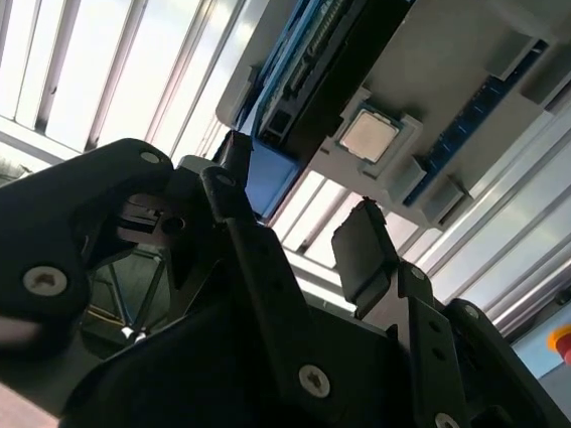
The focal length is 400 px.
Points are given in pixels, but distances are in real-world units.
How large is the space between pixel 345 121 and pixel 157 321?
108.9 cm

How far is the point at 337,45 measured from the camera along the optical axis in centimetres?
13.0

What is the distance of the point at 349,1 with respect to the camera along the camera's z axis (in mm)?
124

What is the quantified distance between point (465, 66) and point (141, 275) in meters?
1.370

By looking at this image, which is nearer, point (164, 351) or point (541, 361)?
point (164, 351)

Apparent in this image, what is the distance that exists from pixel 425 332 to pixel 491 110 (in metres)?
0.224

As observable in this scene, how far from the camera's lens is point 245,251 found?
83 mm

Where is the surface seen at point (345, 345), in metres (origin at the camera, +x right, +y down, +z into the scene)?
(0.013, 0.028, 0.086)

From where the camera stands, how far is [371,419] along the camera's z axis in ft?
0.237

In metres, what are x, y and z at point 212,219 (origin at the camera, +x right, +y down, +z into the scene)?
(-0.017, 0.001, 0.096)

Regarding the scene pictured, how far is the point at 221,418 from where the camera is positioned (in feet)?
0.198

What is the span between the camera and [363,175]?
31.2cm

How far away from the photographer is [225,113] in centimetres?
29.1

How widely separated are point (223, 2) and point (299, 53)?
0.153m

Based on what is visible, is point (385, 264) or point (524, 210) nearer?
point (385, 264)

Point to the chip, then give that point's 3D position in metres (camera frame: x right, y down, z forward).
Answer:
(367, 136), at (0.058, -0.056, 0.288)

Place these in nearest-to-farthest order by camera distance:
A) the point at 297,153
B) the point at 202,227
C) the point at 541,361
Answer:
the point at 202,227
the point at 297,153
the point at 541,361

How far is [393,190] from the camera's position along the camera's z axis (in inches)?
12.36
